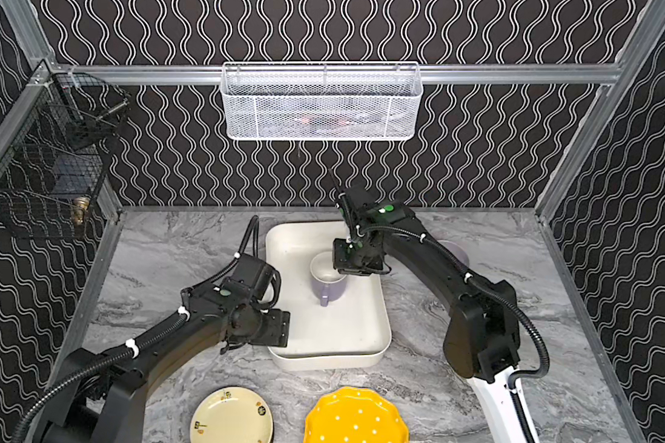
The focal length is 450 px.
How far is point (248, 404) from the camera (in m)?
0.864
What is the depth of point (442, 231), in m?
1.183
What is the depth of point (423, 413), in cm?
88.6
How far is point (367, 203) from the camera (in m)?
0.811
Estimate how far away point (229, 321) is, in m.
0.638
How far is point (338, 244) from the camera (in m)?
0.917
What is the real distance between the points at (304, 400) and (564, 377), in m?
0.539
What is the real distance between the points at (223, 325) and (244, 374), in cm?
34.5
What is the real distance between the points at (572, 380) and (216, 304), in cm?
76.0
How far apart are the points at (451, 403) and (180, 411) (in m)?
0.535
